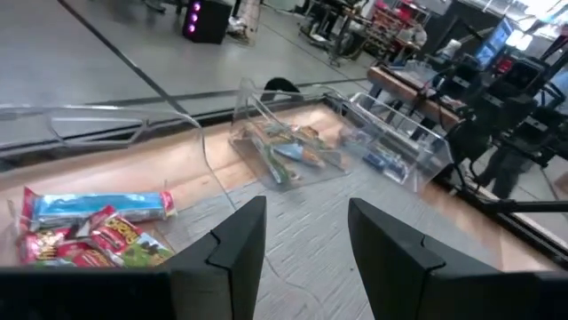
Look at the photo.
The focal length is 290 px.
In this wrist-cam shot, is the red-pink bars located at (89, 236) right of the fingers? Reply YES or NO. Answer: NO
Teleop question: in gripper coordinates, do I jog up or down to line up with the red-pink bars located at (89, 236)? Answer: Down.
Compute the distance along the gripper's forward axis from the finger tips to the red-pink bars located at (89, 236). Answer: Roughly 12.1 centimetres.
